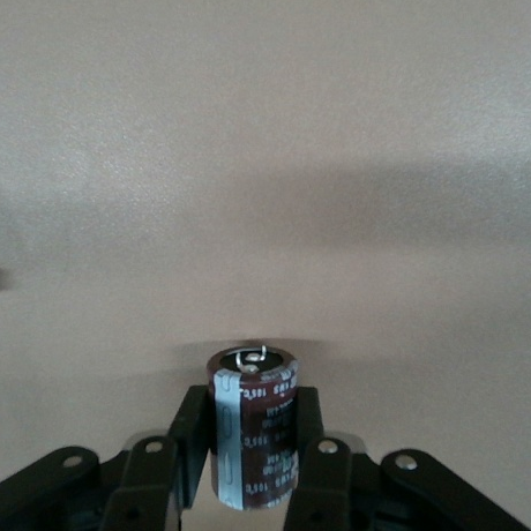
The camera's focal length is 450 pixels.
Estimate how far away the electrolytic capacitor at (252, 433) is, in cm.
14.8
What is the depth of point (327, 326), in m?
0.173
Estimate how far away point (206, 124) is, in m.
0.162
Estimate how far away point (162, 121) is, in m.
0.162
